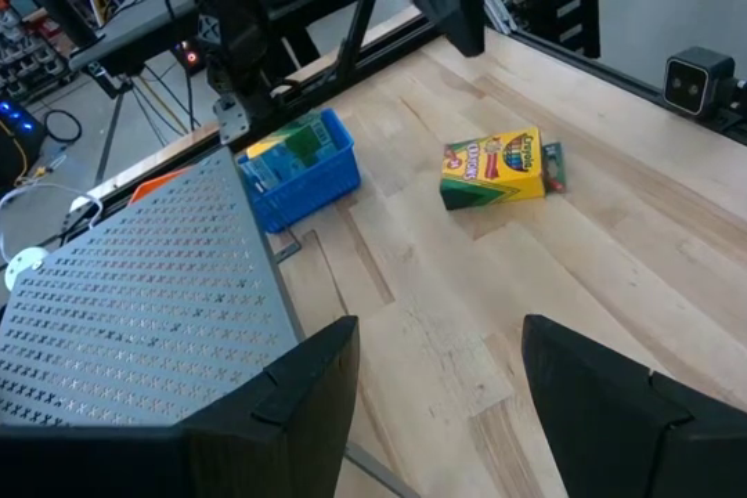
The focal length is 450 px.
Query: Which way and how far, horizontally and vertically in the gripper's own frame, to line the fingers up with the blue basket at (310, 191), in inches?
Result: left 4.5 in, then down 2.0 in
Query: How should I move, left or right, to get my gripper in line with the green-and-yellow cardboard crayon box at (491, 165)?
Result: right
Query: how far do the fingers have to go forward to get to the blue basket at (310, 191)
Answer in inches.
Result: about 15.6 in
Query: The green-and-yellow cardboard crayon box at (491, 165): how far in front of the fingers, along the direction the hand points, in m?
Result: about 0.331 m
